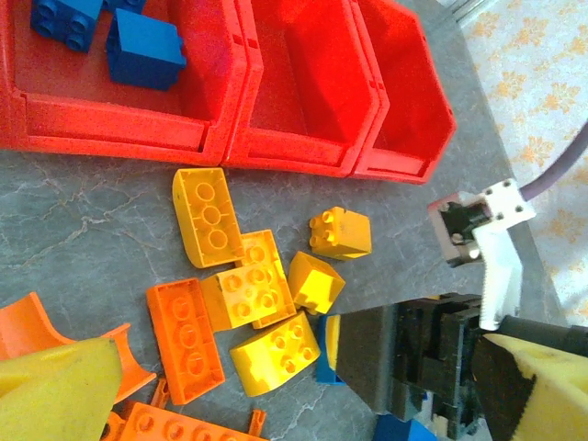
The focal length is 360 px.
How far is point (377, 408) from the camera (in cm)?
19.3
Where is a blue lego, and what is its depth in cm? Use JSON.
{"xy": [143, 45], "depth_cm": 22.5}
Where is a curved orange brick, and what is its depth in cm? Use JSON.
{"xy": [28, 331], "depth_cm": 15.9}
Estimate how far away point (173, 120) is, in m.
0.21
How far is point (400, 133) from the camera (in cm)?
39.9
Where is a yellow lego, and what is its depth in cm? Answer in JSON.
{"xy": [278, 353], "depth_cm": 23.0}
